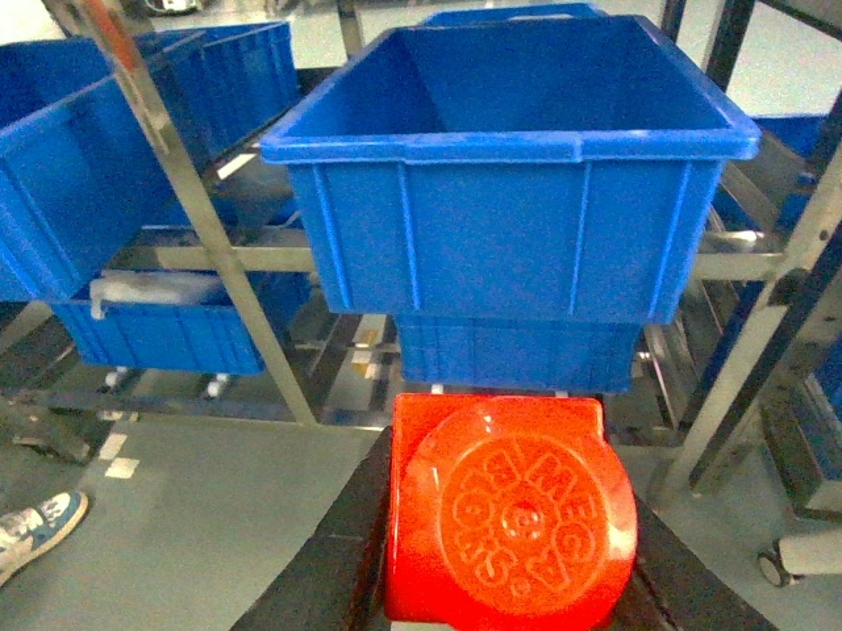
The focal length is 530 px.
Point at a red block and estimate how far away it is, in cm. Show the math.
Location: (507, 506)
Endpoints: (391, 510), (636, 516)
Size in the image = √((636 - 391)² + (516 - 510)²) = 245 px
Actual size ≈ 3.2 cm
Depth = focal length × actual size / size in the image = 530 × 3.2 / 245 = 6.9 cm
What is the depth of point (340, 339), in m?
1.088
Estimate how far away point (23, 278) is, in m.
0.539
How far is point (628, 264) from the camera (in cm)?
41.4
